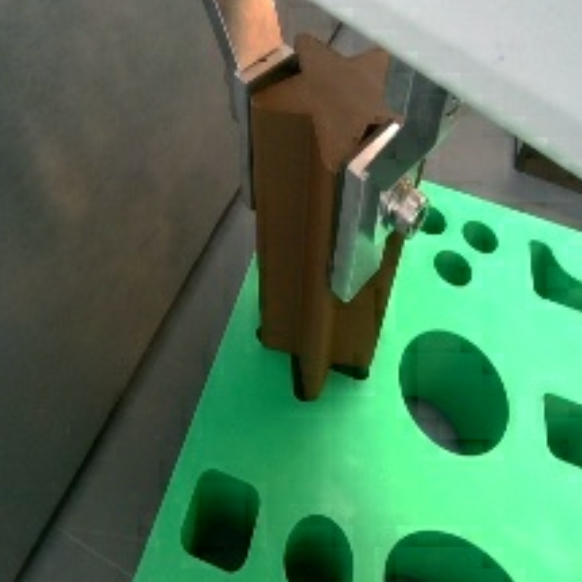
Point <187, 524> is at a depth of 16.6cm.
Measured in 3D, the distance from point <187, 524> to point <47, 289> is 11.9cm.
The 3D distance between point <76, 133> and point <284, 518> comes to 19.3cm.
